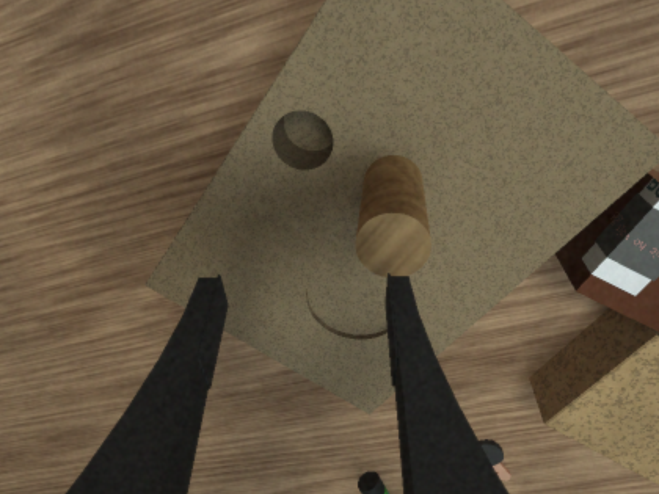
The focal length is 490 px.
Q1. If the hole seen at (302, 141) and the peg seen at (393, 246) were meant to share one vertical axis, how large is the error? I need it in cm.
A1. 3.9

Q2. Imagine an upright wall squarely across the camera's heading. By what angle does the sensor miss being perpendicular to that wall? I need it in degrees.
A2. 32

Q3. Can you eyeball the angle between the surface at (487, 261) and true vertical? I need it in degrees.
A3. 90

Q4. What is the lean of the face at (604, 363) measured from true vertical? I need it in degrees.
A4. 1

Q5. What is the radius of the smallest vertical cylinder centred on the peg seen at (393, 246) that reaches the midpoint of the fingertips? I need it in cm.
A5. 2.3

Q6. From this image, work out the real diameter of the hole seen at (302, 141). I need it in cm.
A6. 2.4

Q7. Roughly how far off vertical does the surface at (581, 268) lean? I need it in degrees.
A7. 0

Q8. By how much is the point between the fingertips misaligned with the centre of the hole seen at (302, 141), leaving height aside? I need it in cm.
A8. 1.9

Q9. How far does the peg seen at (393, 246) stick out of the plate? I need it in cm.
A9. 4.9

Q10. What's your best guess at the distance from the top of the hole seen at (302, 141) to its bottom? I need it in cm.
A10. 2.3

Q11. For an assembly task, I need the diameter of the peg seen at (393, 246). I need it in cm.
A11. 2.3

